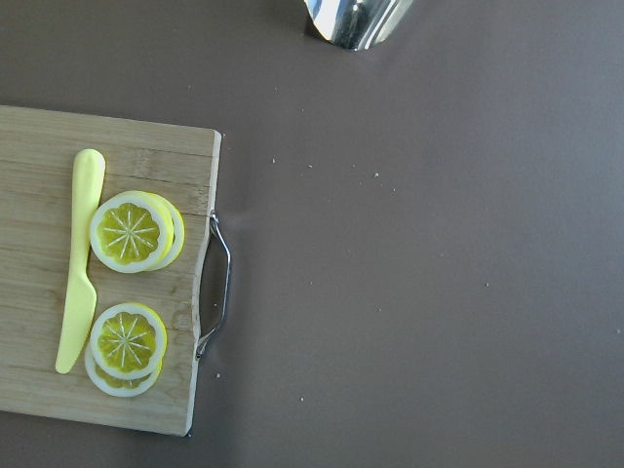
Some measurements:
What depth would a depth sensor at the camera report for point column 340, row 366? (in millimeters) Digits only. 362
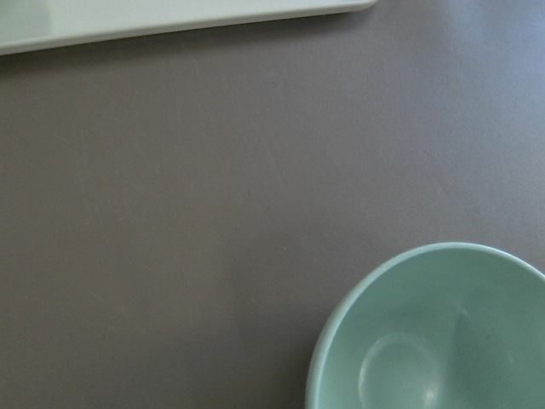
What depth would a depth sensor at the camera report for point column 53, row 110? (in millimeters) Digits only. 207
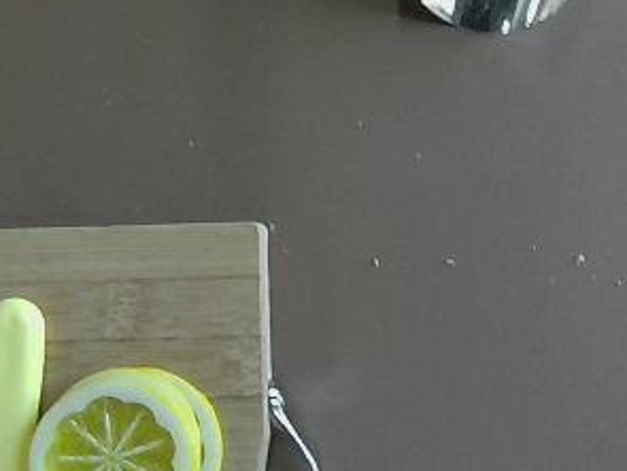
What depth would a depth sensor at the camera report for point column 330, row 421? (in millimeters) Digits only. 389
